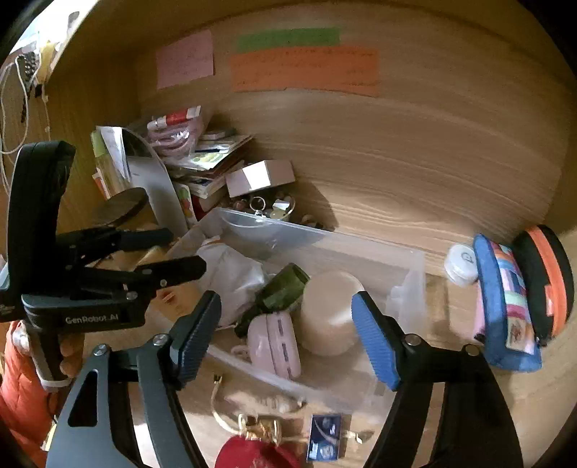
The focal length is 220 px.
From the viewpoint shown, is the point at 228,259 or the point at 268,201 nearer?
the point at 228,259

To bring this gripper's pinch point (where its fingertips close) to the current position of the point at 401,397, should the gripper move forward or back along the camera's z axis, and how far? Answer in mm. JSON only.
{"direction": "back", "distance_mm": 84}

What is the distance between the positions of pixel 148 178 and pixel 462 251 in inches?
18.68

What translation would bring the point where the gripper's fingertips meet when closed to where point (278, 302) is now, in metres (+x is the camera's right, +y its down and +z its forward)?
(-0.007, 0.025, 0.083)

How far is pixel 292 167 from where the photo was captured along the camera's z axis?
1.053 feet

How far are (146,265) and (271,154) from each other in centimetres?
25.6

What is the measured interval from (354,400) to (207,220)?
26.0 centimetres

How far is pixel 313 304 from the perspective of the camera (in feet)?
0.564

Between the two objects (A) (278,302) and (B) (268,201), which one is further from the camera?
(B) (268,201)

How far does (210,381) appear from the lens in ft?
0.594

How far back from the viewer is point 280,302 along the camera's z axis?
0.212 meters

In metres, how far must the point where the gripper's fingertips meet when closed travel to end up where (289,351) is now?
0.051

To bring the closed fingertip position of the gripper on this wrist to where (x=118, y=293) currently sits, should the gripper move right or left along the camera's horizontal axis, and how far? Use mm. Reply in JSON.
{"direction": "left", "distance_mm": 91}

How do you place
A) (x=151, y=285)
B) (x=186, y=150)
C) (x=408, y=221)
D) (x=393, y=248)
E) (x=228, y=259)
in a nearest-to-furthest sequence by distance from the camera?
(x=151, y=285), (x=393, y=248), (x=228, y=259), (x=186, y=150), (x=408, y=221)

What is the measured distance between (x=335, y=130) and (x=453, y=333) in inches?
11.83

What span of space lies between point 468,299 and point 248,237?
32.6 centimetres

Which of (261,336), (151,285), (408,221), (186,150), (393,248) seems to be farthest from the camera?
(408,221)

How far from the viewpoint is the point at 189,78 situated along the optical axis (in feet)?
0.908

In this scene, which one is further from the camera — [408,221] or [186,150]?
[408,221]

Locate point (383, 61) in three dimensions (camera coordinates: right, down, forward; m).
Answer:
(0.114, -0.208, 0.177)

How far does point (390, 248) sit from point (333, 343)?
0.359ft

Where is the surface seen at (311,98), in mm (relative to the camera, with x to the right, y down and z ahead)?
(34, -184, 244)

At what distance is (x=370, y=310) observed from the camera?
0.303 ft

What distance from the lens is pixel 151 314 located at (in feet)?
0.779

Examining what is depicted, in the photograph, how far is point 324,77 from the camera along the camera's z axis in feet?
0.721

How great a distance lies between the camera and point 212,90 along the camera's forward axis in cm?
28.2

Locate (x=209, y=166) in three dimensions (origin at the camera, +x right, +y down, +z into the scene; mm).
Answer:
(-91, -88, 247)
